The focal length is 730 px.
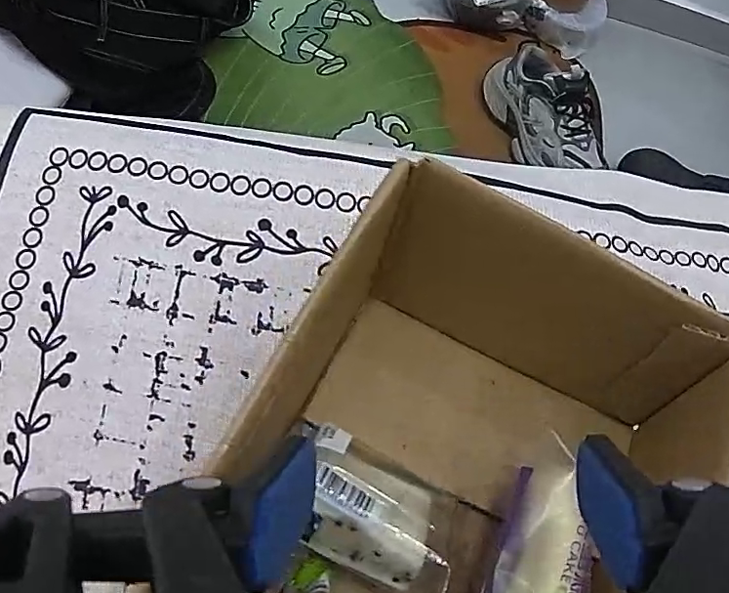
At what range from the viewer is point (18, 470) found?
26.8cm

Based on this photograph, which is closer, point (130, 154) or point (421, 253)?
point (421, 253)

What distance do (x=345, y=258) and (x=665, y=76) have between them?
123.1 cm

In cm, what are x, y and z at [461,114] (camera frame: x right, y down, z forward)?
(13.9, -26.7, 103.9)

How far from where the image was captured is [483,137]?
1.022m

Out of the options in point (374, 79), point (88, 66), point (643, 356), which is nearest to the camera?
point (643, 356)

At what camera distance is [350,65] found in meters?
1.052

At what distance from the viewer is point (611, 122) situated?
3.758ft

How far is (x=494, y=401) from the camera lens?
0.320 meters

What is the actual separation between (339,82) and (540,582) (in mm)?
894

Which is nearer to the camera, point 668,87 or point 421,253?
point 421,253

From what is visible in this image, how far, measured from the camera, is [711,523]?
0.086 m

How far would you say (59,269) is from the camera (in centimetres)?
31.5

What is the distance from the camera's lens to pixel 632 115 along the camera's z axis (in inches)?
46.03

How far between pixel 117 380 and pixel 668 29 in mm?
1353

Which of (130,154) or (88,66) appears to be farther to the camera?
(88,66)

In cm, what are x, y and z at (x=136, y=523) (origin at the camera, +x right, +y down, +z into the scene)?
(-3.3, 3.2, 9.6)

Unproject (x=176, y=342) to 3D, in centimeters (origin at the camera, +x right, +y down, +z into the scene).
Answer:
(-8.2, 2.0, 31.0)

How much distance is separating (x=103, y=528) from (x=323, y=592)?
0.172 metres

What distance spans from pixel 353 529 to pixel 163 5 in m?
0.830

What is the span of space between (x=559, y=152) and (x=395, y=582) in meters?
0.815

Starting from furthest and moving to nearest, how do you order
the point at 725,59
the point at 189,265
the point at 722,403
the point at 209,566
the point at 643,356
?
the point at 725,59, the point at 189,265, the point at 643,356, the point at 722,403, the point at 209,566

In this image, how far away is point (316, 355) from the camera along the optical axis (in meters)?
0.273
